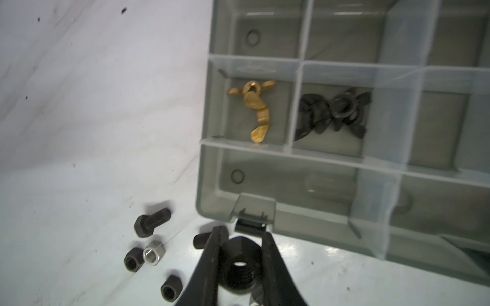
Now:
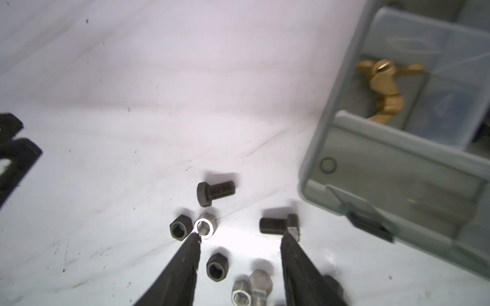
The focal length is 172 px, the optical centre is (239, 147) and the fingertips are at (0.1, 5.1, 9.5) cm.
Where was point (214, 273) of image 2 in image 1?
[168, 294]
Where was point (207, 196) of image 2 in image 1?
[144, 228]
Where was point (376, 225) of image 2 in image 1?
[258, 226]
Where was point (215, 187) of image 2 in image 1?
[151, 217]
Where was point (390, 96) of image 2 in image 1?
[260, 110]
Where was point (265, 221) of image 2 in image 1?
[197, 238]
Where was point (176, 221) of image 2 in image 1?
[128, 255]
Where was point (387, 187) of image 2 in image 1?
[287, 184]
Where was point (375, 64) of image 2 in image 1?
[244, 86]
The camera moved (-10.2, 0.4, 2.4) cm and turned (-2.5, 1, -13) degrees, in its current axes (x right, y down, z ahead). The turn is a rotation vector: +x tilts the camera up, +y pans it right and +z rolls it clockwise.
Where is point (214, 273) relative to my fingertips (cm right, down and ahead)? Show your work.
In image 1: (168, 294)
Lens distortion: small
With the camera's turn undone = (168, 294) rotated by (2.5, -1, 13) degrees = (137, 263)
Shift in x = 137 - 214 = -77 px
Pixels from centre = 137 - 239 = -102 px
Depth = (focal length * move right - pixels from centre * move ahead) / shift = (172 * (-10.2) - (-102) * 2.4) / (-77) = (-1754.4 - (-244.8)) / (-77) = -1509.6 / (-77) = 19.6 cm
Right of the camera: about -2.9 cm
Down from the camera: about 13.4 cm
From the fingertips = (right, down, depth) - fingertips = (-2.9, 13.4, 19.6) - (0.1, 5.1, 9.5) = (-3.0, 8.3, 10.1) cm
Would closing now pinch that exact spot? no
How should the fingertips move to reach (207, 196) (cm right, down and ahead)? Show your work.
In image 1: (144, 228)
Lens distortion: small
With the camera's turn undone = (144, 228) rotated by (2.5, -1, 13) degrees = (127, 196)
Shift in x = 127 - 207 = -80 px
Pixels from centre = 127 - 239 = -112 px
Depth = (focal length * move right - pixels from centre * move ahead) / shift = (172 * (-10.2) - (-112) * 2.4) / (-80) = (-1754.4 - (-268.8)) / (-80) = -1485.6 / (-80) = 18.6 cm
Right of the camera: about -3.5 cm
Down from the camera: about 4.9 cm
From the fingertips = (right, down, depth) - fingertips = (-3.5, 4.9, 18.6) - (0.1, 5.1, 9.5) = (-3.6, -0.2, 9.1) cm
Would closing now pinch that exact spot? no
